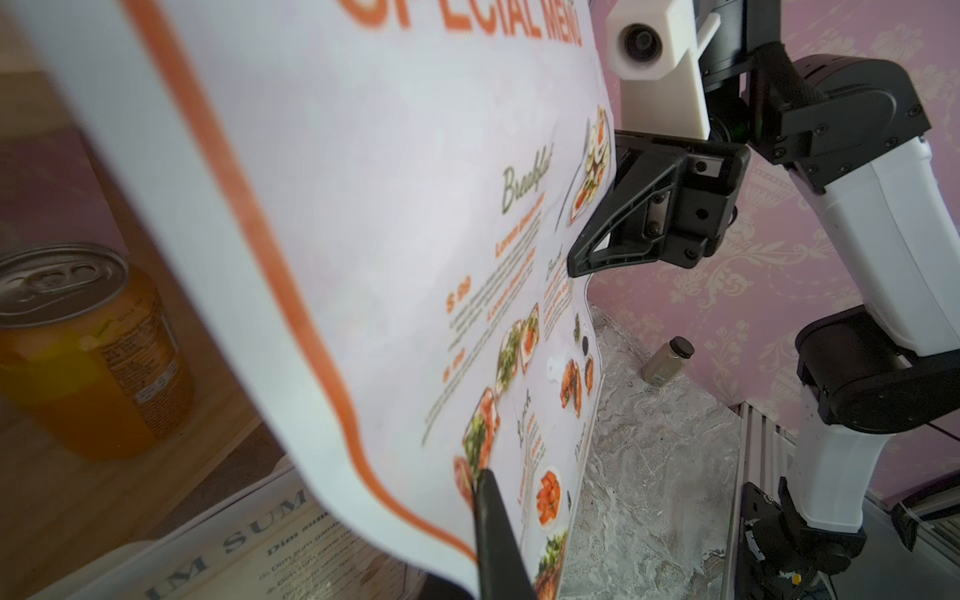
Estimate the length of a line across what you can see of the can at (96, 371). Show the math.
True size ~ 11.8 cm
Edges: (96, 245), (96, 459)
Size in pixels = 459 - 245 = 214 px
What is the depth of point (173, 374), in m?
0.201
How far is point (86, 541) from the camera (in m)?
0.181
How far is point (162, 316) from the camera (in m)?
0.187
